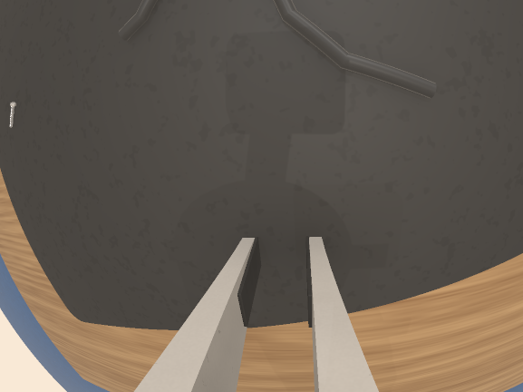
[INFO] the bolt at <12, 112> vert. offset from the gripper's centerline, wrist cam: up: 8.1 centimetres
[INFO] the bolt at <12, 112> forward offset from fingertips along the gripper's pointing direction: 0.9 centimetres
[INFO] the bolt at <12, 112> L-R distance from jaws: left: 20.1 centimetres
